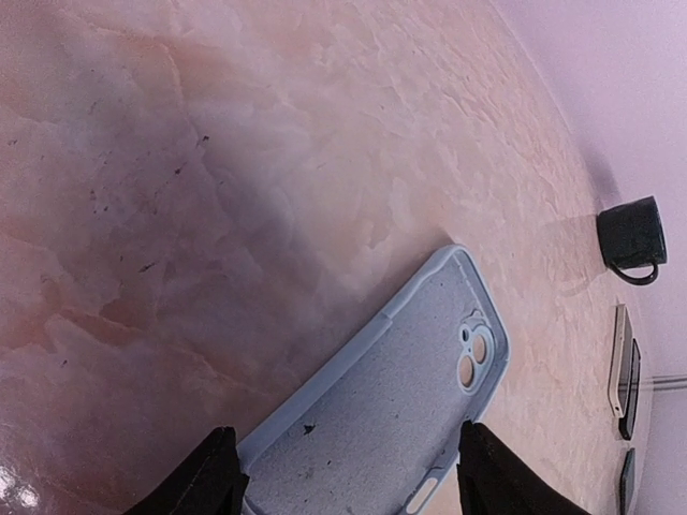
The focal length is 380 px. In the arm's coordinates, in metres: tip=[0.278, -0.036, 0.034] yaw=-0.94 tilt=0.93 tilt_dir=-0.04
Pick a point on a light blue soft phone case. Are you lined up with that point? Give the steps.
Light blue soft phone case: at (385, 397)
Spot straight below the gripper: (292, 427)
Gap right in the picture ≈ 0.043 m
Gap up in the picture ≈ 0.006 m
Picture right, in the arm's axes = (cos(yaw), sin(yaw)) = (cos(-0.94), sin(-0.94)) = (0.590, -0.808)
Picture up, in the arm's axes = (-sin(yaw), cos(yaw)) = (0.808, 0.590)
Move = gap right × picture right + gap up × picture up = 0.043 × (0.590, -0.808) + 0.006 × (0.808, 0.590) = (0.030, -0.031) m
New position = tip + move = (0.278, -0.036) + (0.030, -0.031) = (0.308, -0.067) m
Length of the move = √(0.030² + (-0.031)²) = 0.043 m
Lined up (within 0.02 m)? 0.043 ≥ 0.02, so no
